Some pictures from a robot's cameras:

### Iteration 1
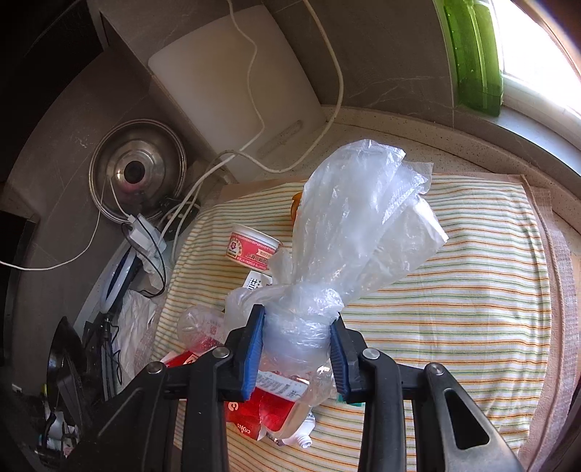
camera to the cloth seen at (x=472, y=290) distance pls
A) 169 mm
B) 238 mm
A)
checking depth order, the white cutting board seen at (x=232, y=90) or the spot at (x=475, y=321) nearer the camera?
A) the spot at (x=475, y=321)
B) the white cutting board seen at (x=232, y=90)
A)

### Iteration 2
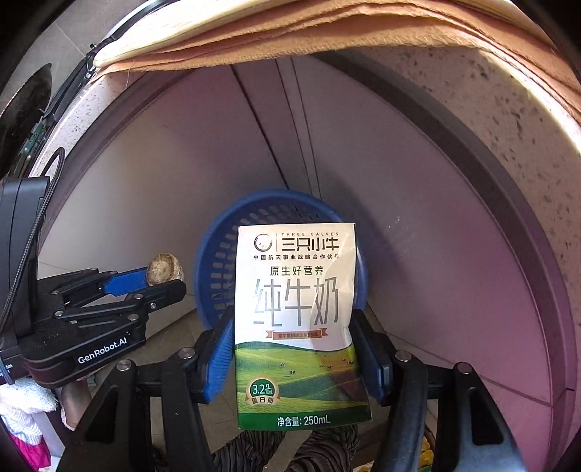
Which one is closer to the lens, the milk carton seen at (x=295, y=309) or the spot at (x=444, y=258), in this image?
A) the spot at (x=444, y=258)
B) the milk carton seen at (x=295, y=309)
B)
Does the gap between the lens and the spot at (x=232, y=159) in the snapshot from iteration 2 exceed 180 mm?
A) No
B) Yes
B)

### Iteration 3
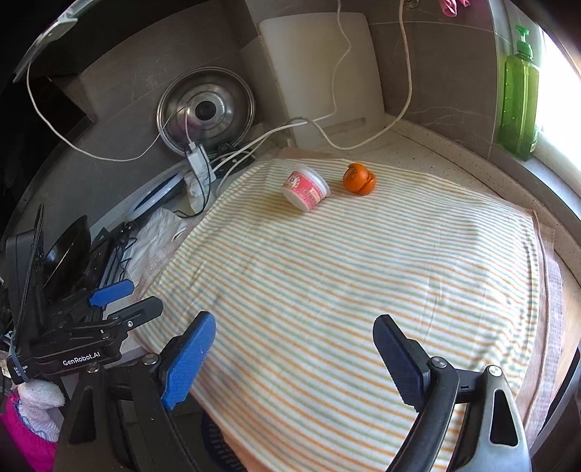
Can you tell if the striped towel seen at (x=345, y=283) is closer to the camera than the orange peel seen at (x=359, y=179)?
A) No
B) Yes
B)
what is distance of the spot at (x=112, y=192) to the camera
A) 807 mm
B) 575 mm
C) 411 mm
B)
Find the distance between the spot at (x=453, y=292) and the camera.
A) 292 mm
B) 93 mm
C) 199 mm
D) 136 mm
C)
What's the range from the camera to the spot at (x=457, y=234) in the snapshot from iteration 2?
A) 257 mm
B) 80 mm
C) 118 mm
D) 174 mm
C)
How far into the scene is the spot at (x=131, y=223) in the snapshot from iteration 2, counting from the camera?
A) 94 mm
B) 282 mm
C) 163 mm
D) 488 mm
B)
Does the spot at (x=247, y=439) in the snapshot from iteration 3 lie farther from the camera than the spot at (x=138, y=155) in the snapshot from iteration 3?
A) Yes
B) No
B)
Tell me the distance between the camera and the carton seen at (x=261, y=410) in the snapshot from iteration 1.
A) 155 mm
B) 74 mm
A)
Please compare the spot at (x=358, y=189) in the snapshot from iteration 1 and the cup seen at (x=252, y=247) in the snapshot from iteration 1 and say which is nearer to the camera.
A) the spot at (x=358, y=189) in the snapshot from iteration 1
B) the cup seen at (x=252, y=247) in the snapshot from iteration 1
A)
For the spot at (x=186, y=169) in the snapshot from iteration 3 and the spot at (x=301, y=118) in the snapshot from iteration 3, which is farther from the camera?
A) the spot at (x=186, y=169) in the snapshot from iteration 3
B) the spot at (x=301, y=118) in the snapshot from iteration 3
A)
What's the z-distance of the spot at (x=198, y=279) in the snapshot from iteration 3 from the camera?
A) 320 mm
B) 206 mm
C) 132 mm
A)
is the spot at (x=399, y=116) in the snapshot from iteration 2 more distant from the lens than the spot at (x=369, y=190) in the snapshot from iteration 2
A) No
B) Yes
A)
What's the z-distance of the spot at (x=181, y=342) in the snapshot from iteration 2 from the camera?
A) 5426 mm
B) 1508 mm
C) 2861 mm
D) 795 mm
D)
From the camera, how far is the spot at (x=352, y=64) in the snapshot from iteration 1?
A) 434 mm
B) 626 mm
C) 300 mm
C)
